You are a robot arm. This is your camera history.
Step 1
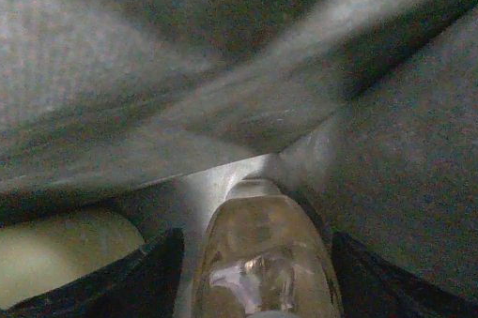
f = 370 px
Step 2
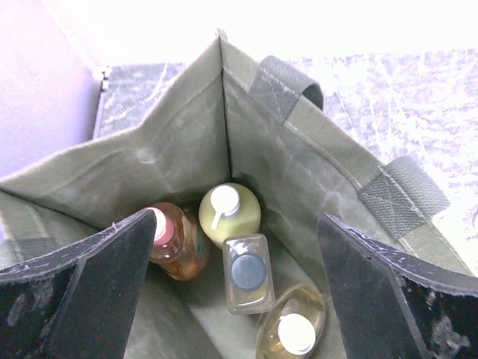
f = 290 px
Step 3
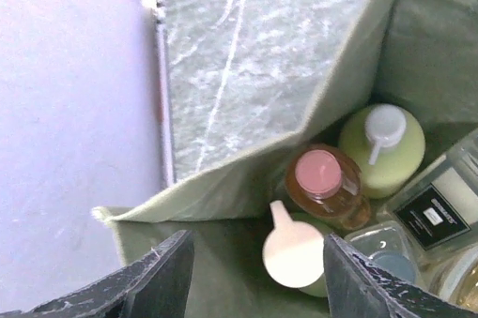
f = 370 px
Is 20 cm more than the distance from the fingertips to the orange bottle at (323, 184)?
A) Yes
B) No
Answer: A)
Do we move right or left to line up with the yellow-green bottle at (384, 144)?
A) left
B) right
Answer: B)
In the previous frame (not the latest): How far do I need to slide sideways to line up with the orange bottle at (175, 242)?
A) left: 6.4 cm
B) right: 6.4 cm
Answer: A)
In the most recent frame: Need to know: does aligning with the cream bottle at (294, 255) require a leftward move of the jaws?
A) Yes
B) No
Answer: B)
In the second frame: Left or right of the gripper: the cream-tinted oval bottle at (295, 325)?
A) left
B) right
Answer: B)
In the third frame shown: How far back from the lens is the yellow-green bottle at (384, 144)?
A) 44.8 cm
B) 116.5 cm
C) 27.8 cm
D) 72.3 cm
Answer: C)
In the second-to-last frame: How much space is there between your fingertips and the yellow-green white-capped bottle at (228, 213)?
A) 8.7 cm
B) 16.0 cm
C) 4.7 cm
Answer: B)
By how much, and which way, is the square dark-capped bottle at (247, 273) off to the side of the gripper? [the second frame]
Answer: right: 0.6 cm
